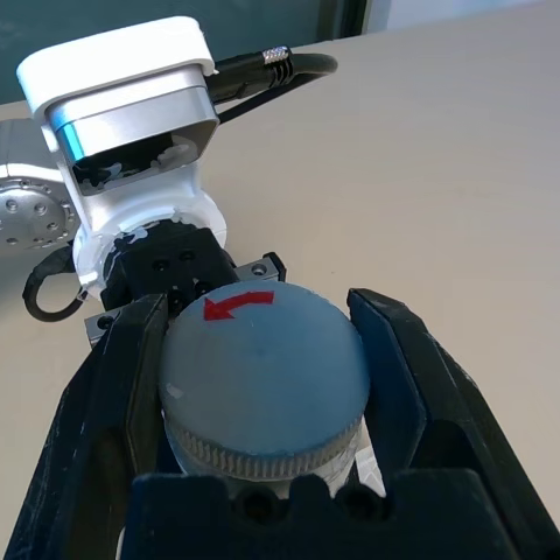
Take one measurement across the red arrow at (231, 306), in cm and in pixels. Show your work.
Actual span ≈ 1.8 cm
Edge pixels: (203, 311), (274, 299)
Apparent span = √((274 − 203)² + (311 − 299)²) = 72 px
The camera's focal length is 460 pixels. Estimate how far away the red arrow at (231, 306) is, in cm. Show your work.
Distance from the camera = focal length × actual span ÷ apparent span = 460 × 1.8 ÷ 72 = 11.5 cm
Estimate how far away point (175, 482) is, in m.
0.063
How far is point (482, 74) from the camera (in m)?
0.715
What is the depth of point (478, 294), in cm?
39.2
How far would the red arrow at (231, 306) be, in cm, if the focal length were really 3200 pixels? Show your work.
Distance from the camera = focal length × actual span ÷ apparent span = 3200 × 1.8 ÷ 72 = 80.0 cm
